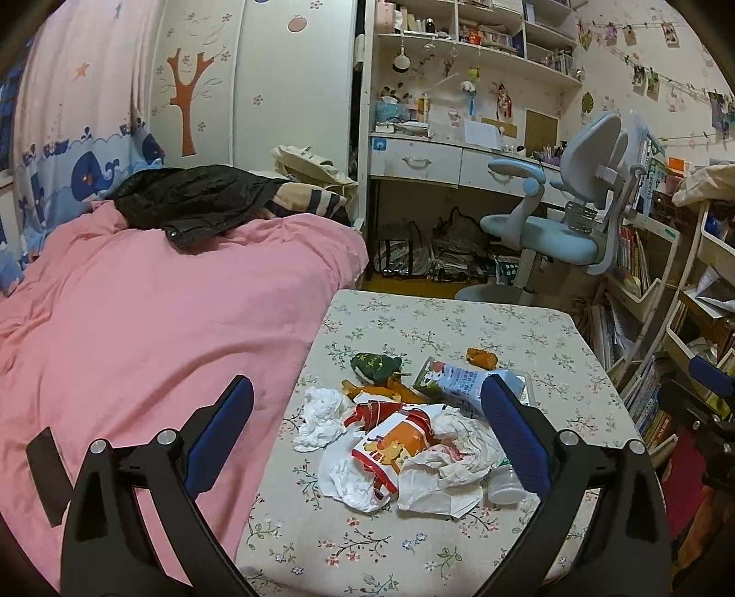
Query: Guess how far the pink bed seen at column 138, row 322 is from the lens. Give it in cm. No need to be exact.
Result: 30 centimeters
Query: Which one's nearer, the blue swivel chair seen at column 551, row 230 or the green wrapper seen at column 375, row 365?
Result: the green wrapper
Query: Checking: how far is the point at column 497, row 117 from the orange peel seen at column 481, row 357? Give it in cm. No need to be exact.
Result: 172 centimeters
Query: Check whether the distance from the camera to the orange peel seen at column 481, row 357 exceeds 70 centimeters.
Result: no
